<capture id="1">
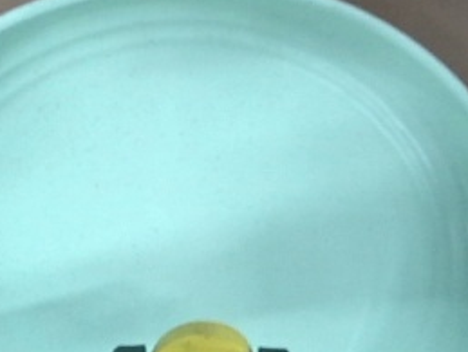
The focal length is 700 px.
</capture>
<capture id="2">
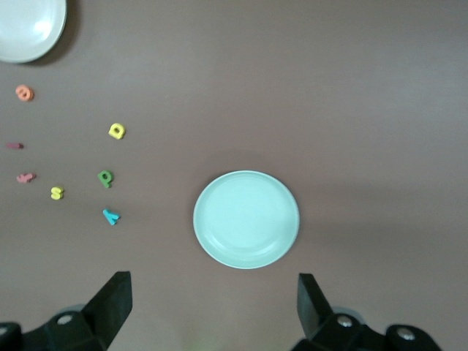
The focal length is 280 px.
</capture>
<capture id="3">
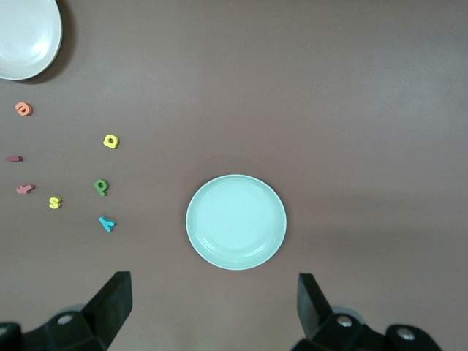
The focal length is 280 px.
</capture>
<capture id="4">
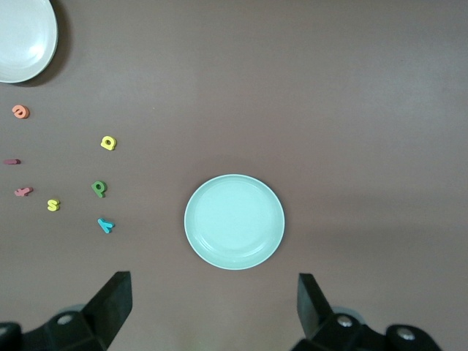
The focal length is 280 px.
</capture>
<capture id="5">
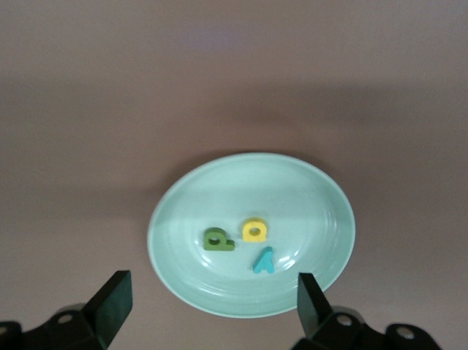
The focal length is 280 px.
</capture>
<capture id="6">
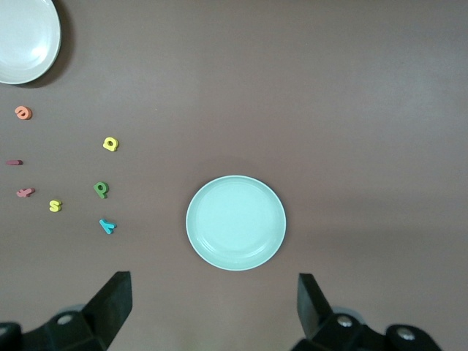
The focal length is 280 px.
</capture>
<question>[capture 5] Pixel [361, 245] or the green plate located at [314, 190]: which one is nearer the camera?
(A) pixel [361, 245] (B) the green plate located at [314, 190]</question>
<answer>(B)</answer>
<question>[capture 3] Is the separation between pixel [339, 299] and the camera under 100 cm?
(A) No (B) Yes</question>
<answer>(B)</answer>
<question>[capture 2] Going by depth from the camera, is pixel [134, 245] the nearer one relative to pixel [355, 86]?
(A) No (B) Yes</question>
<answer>(A)</answer>
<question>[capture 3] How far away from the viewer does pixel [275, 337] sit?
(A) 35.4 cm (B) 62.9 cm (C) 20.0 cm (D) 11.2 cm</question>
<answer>(B)</answer>
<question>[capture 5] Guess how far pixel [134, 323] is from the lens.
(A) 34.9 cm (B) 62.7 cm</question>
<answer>(A)</answer>
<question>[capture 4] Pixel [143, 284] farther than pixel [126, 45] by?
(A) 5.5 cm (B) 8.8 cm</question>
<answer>(B)</answer>
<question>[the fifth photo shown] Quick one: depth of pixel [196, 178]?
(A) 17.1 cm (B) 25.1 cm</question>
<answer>(B)</answer>
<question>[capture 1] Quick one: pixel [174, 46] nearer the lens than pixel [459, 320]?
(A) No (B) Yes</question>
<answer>(B)</answer>
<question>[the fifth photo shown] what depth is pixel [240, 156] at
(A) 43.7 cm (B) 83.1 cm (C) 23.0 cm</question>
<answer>(C)</answer>
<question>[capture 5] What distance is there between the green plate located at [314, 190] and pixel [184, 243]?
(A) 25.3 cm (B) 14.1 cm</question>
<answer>(B)</answer>
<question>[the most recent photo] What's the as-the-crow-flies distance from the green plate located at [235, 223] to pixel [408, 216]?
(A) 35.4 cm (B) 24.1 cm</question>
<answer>(A)</answer>
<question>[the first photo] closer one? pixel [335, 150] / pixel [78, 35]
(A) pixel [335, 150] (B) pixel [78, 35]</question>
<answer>(B)</answer>
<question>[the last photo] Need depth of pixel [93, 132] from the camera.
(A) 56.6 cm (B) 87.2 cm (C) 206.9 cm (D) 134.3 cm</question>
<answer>(A)</answer>
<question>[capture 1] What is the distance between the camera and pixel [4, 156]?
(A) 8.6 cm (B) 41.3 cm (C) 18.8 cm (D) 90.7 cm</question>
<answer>(C)</answer>
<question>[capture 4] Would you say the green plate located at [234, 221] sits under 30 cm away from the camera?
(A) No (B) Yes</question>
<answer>(A)</answer>
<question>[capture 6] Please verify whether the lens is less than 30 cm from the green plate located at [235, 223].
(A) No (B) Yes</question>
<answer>(A)</answer>
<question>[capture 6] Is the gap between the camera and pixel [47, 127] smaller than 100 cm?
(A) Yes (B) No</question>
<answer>(A)</answer>
